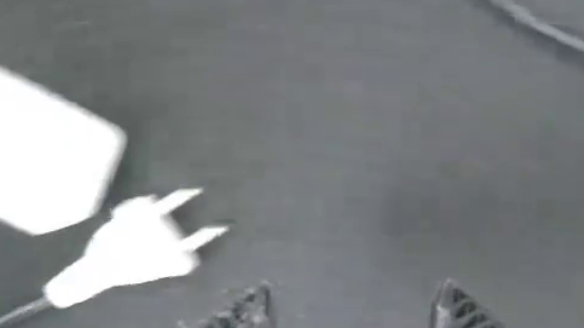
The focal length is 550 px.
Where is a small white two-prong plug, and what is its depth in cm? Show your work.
Position in the image: (125, 249)
Endpoints: (120, 204), (142, 283)
Size in pixels = √((142 − 120)² + (283 − 204)²) = 82 px
True size ≈ 2.4 cm
Distance = focal length × true size ÷ size in pixels = 550 × 2.4 ÷ 82 = 16.1 cm
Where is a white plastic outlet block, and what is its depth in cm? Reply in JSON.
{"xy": [23, 159], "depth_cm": 15.6}
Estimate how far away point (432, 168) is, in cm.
15.5
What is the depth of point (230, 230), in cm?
16.0
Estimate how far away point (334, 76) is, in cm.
14.9
